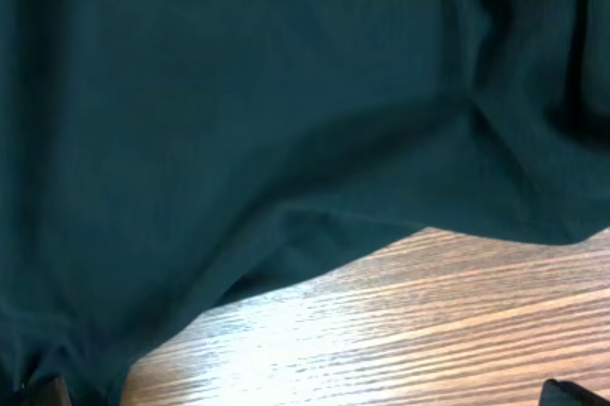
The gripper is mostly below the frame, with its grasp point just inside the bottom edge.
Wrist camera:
gripper pushed 40 centimetres where it points... still short of the dark soft knit garment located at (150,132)?
[a] No
[b] Yes
Answer: a
Does the dark soft knit garment appear on the left or right relative to the tool tip?
[a] left
[b] right
Answer: a
